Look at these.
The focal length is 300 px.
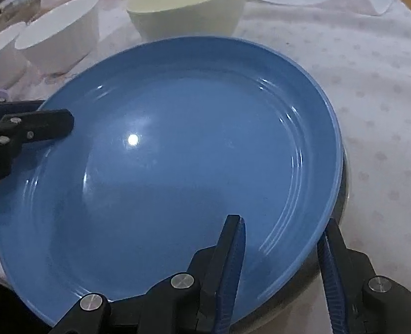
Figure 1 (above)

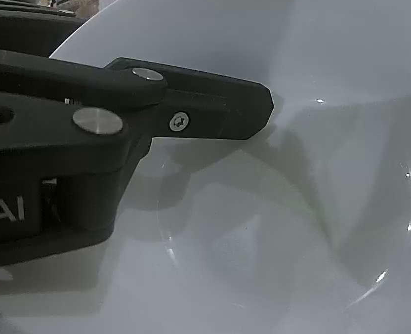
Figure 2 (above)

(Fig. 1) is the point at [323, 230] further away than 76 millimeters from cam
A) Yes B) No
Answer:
A) Yes
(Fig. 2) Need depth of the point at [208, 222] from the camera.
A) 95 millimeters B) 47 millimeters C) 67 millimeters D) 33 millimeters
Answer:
A) 95 millimeters
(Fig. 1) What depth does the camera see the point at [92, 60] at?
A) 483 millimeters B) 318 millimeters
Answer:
B) 318 millimeters
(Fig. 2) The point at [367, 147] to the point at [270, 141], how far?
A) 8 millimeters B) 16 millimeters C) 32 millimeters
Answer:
C) 32 millimeters
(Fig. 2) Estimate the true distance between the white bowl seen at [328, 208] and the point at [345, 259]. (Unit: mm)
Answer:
17 millimeters
